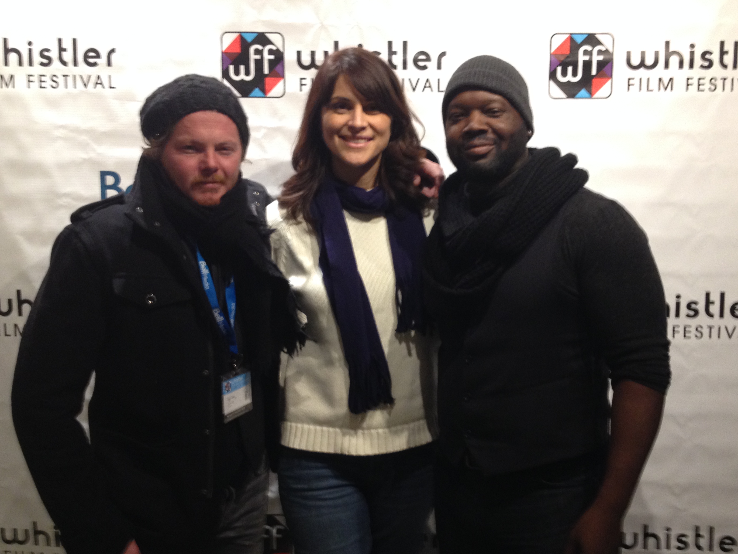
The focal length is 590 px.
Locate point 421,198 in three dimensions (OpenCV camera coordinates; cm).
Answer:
(14, -20, 153)

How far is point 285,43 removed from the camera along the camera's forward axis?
1908 millimetres

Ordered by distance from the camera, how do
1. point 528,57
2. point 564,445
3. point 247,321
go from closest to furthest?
point 564,445
point 247,321
point 528,57

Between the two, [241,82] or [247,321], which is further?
[241,82]

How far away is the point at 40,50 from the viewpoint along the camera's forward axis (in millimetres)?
1969

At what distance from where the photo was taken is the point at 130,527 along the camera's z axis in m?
1.31

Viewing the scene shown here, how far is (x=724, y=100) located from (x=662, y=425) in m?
1.07

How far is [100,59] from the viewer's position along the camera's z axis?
1948mm

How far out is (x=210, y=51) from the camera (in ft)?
6.31

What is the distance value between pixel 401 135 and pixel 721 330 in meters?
1.25

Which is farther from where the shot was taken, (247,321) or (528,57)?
(528,57)

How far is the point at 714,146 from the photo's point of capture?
1832 mm

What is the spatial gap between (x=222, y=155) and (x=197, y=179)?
78mm

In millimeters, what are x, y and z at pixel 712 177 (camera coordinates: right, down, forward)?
(1097, -316, 1842)

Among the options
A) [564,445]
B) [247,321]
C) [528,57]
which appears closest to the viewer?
[564,445]

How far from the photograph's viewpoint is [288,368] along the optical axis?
4.88ft

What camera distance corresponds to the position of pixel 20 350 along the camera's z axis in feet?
4.09

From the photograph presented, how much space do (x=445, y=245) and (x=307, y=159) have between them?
0.45 m

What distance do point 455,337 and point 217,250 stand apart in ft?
1.88

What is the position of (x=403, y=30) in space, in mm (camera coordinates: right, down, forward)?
(110, -778, 1866)

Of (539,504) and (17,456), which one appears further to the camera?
(17,456)

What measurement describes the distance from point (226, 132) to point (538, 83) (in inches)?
41.6

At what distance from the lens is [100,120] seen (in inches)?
77.7
